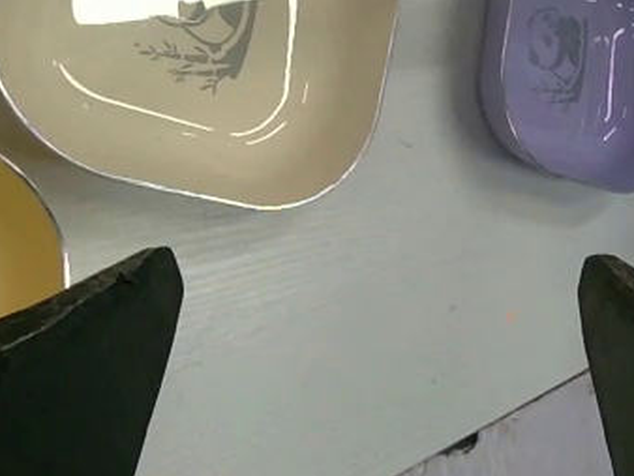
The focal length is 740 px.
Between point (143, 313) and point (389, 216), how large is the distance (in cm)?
21.7

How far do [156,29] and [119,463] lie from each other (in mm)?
191

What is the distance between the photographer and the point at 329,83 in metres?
0.316

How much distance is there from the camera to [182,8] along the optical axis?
0.283 meters

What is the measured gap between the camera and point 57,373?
107mm

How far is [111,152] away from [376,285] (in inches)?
5.26

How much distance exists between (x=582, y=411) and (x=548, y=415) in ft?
0.097

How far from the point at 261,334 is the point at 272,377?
0.065 feet

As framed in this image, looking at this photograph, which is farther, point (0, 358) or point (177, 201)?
point (177, 201)

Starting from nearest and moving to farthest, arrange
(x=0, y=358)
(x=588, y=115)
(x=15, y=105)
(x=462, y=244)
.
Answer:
1. (x=0, y=358)
2. (x=15, y=105)
3. (x=462, y=244)
4. (x=588, y=115)

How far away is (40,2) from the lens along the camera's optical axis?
0.258m

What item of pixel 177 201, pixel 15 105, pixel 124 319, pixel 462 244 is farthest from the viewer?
pixel 462 244

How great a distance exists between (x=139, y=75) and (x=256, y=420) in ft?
0.484

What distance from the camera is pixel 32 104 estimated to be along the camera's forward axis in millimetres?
260

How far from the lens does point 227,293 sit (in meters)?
0.306

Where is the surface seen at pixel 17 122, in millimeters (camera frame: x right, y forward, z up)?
(-101, 259, 39)

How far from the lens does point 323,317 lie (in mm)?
330

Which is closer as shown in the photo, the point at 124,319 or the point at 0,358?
the point at 0,358

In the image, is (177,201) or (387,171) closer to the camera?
(177,201)

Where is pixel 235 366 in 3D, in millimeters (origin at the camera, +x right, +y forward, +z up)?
(-32, 311, -52)

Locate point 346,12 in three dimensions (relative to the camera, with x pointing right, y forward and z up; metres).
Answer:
(0.013, 0.314, 0.098)

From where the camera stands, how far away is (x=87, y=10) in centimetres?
26.6

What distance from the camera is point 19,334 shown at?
105mm
